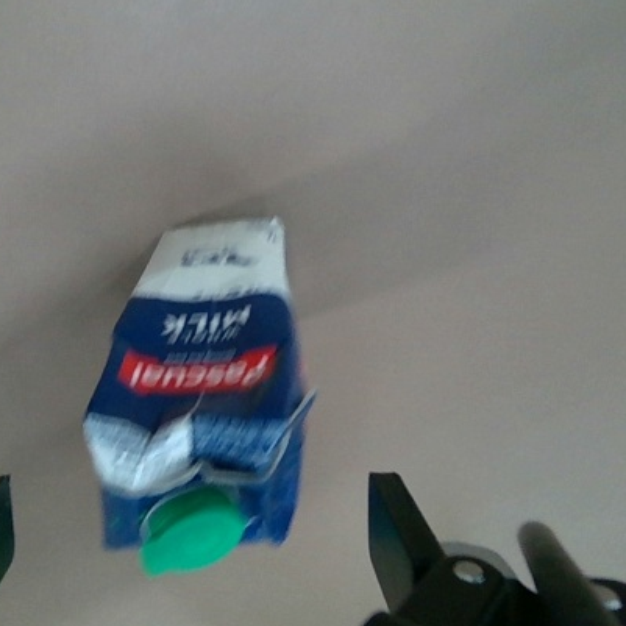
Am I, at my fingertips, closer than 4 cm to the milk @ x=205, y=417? yes
